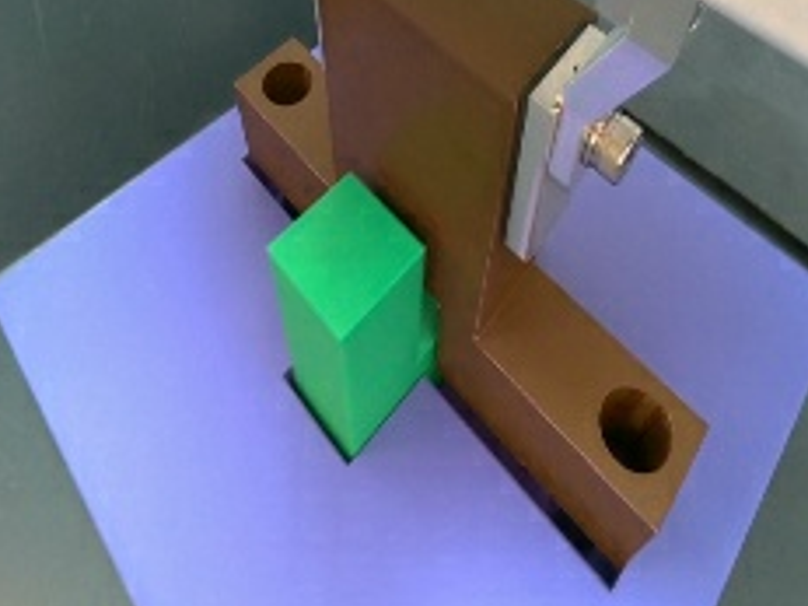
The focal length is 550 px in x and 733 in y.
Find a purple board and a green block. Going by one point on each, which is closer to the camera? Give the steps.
Purple board: at (148, 341), depth ~ 19.0 cm
Green block: at (358, 320), depth ~ 13.6 cm
Comparison: 13.6 < 19.0
Closer to the camera: green block
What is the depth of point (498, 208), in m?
0.124
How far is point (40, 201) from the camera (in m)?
0.271
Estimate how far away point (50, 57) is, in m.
0.258
